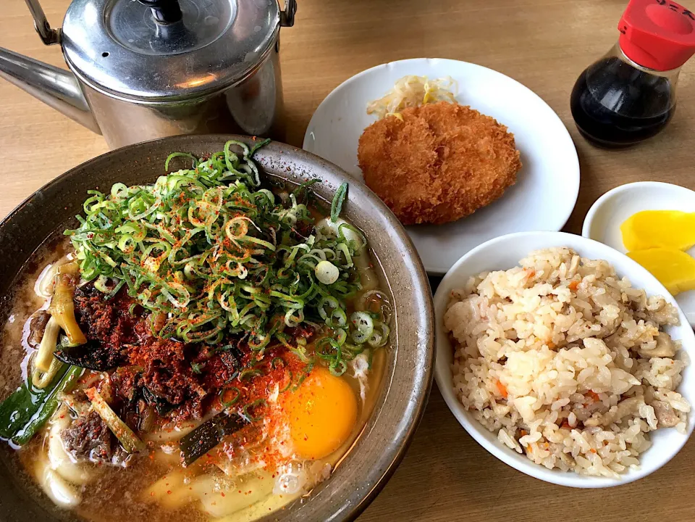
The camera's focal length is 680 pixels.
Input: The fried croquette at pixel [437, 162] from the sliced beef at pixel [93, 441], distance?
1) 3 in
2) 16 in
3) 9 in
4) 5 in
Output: 3
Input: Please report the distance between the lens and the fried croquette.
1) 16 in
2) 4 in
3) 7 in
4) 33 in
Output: 1
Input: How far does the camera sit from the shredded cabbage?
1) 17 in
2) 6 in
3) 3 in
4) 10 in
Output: 1
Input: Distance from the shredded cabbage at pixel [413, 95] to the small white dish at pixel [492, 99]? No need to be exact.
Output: 2 in
